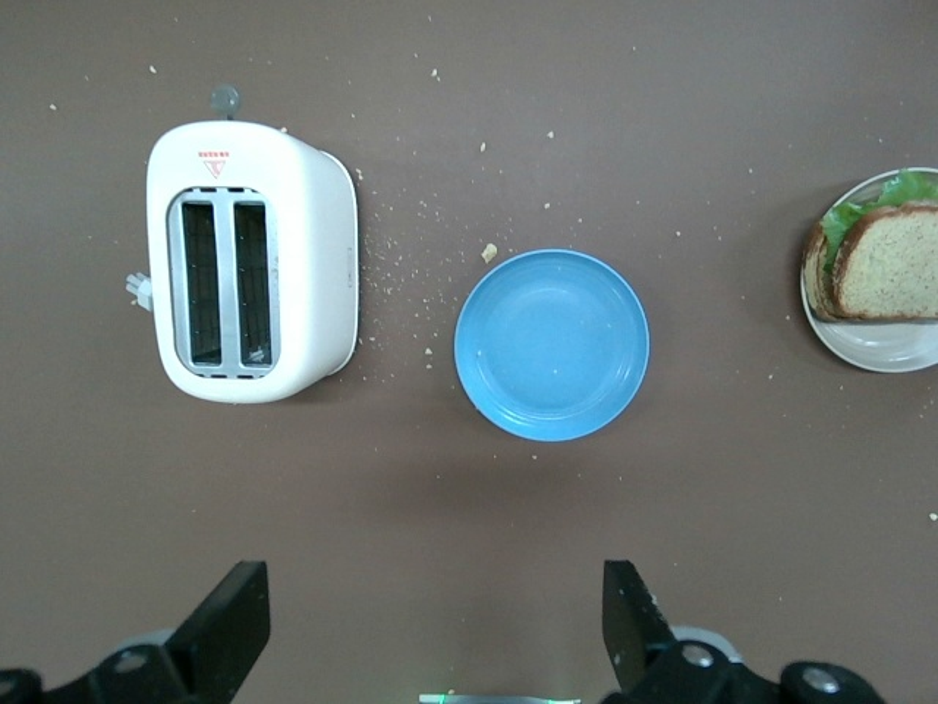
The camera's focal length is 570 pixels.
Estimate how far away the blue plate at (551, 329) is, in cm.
58.2
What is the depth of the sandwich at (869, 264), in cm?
52.7
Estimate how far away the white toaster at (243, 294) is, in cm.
44.2
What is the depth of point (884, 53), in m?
0.538
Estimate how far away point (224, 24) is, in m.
0.563
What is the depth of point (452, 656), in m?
0.675
